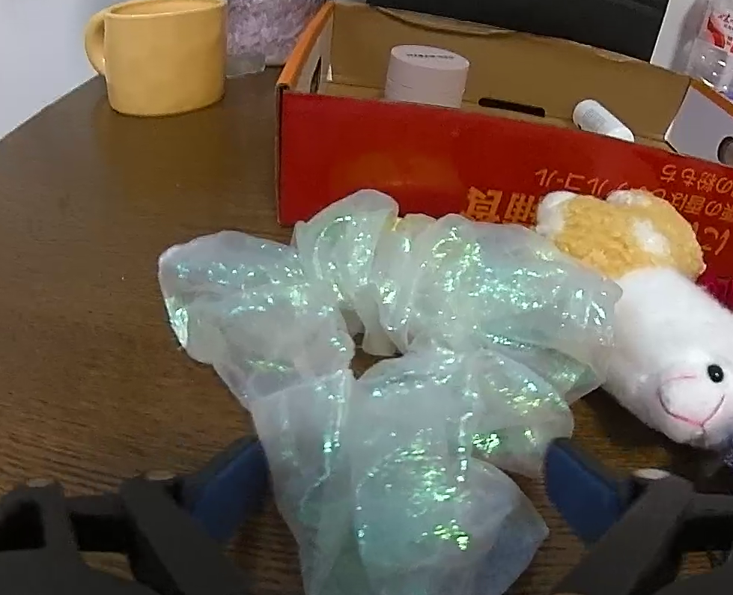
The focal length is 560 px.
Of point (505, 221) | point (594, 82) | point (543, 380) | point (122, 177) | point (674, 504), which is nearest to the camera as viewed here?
point (674, 504)

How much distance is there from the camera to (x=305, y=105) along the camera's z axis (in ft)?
0.746

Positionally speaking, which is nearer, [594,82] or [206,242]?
[206,242]

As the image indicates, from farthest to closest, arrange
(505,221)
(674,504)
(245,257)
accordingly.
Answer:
(505,221)
(245,257)
(674,504)

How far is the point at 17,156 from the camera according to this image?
32.0 centimetres

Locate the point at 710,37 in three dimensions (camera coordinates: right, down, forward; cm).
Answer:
(34.9, -27.4, 45.4)

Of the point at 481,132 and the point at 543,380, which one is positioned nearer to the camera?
the point at 543,380

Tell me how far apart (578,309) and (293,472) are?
0.089m

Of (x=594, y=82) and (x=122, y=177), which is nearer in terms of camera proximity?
(x=122, y=177)

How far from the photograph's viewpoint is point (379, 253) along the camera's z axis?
0.169m

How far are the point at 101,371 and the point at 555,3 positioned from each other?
0.434 meters

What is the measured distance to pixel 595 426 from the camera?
0.618 ft

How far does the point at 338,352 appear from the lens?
0.154m

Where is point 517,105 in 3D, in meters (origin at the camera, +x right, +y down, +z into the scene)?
(0.128, -0.166, 0.449)

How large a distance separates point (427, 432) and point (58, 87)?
735 mm

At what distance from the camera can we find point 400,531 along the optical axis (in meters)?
0.116

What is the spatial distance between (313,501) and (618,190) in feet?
0.678

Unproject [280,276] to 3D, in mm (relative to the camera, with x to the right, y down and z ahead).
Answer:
(-26, -6, 171)

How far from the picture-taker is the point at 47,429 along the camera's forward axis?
166 mm

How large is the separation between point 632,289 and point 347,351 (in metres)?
0.099

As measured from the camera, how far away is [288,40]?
480mm

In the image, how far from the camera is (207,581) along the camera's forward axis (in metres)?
0.065

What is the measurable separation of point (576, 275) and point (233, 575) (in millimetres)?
126
